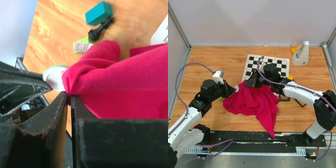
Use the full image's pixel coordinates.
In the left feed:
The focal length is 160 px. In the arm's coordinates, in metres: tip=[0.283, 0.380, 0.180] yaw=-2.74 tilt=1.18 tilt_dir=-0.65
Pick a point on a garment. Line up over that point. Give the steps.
Garment: pixel (163, 80)
Spot straight below the gripper: (103, 93)
Error right in the picture ≈ 0.054 m
Error up in the picture ≈ 0.013 m
Picture right, in the arm's axes = (cos(yaw), sin(yaw)) = (cos(-2.74), sin(-2.74)) = (-0.920, -0.391)
Picture up, in the arm's axes = (-sin(yaw), cos(yaw)) = (0.391, -0.920)
Move = error right * picture right + error up * picture up = 0.054 * (-0.920, -0.391) + 0.013 * (0.391, -0.920) = (-0.045, -0.033) m
Target = tip + move = (0.283, 0.380) + (-0.045, -0.033) = (0.238, 0.347) m
Length of the move = sqrt((-0.045)^2 + (-0.033)^2) = 0.056 m
Already lined up (within 0.02 m)? 0.056 >= 0.02, so no
